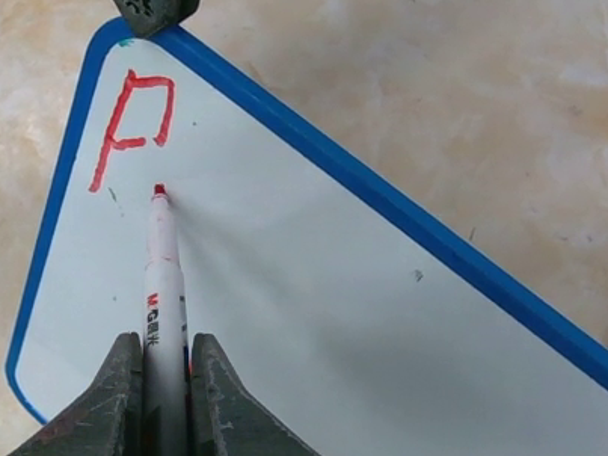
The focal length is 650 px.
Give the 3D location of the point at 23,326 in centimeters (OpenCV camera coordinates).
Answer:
(-11.3, 4.0, 24.7)

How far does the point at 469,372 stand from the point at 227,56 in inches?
9.58

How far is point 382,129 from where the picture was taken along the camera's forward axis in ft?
1.153

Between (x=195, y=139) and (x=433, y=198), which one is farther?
(x=433, y=198)

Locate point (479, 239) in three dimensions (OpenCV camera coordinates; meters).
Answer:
(0.085, 0.006, 0.344)

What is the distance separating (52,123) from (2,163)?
3.5 cm

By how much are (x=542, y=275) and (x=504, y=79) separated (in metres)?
0.103

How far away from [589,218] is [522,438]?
0.213 metres

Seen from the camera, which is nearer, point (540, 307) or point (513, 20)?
point (540, 307)

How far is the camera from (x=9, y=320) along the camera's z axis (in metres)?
0.316

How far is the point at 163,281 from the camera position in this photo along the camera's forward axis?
14.7 centimetres

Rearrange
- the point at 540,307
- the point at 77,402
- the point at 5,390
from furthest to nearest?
the point at 5,390
the point at 540,307
the point at 77,402

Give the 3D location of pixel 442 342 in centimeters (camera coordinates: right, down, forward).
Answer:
(3.2, 2.7, 16.0)

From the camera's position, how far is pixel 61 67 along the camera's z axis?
34.5cm

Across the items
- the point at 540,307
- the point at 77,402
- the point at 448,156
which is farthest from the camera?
the point at 448,156

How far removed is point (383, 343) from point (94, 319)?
10.6 centimetres

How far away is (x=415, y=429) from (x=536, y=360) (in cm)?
4.0

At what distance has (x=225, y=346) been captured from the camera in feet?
0.635

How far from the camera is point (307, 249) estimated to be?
16.4 centimetres

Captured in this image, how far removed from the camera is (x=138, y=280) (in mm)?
198

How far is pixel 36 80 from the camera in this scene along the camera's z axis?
342 mm

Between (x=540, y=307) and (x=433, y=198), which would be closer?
(x=540, y=307)

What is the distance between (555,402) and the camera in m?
0.155
